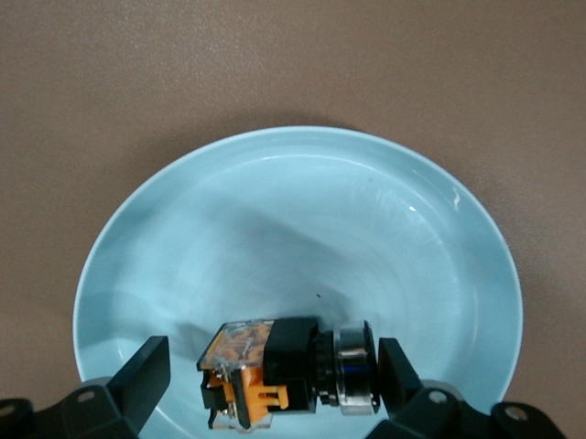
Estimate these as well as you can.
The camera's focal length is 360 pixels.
- the orange switch camera distance (centimeters): 13.0
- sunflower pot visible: No.
- distance from the surface at column 419, row 219 to the surface at column 472, row 204 (centimeters): 2.1
- pixel of the blue plate: column 294, row 219
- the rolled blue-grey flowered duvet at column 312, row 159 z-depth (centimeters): Not in view.
